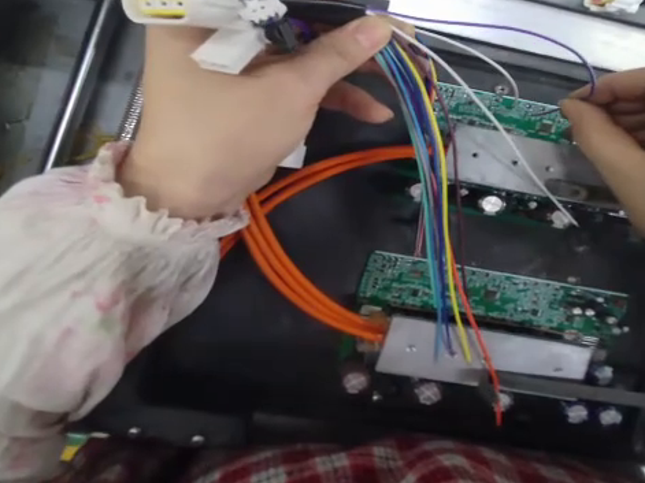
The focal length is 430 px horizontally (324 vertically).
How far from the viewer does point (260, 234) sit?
0.770ft

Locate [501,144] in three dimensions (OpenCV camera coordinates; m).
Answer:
(0.092, -0.065, 0.203)

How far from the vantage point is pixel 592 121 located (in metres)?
0.172

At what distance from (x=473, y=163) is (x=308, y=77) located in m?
0.114

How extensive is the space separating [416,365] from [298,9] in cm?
22.8

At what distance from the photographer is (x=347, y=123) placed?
0.758 ft

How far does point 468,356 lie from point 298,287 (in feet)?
0.329

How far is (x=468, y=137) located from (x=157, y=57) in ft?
0.482

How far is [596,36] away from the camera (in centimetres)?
20.9

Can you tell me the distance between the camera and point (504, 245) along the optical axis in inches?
9.81

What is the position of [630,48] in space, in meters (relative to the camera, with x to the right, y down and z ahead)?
(0.182, -0.148, 0.209)

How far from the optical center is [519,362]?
242 mm

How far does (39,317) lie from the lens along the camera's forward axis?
15.6 cm

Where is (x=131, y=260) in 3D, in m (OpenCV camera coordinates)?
(-0.061, 0.006, 0.152)

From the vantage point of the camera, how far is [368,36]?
14.3 centimetres

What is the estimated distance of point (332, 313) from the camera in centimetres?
24.9
